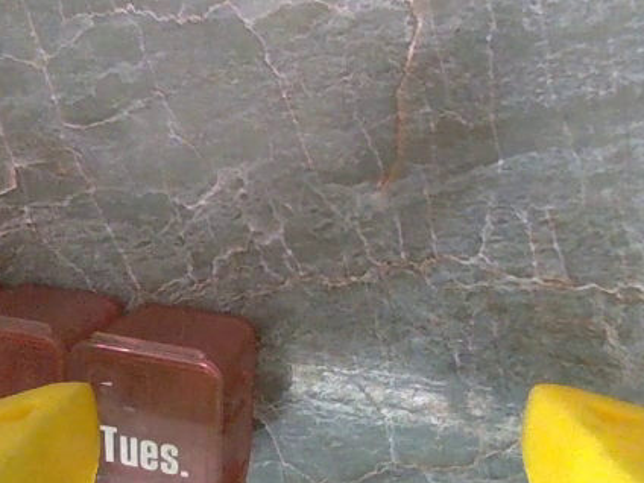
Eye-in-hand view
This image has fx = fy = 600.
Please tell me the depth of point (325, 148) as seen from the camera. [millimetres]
~106 mm
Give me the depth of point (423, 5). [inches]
~3.8 in
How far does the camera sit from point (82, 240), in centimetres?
~12.2 cm
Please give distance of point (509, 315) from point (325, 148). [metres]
~0.044 m
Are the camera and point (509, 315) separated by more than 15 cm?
no
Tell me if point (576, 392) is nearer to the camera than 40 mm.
no
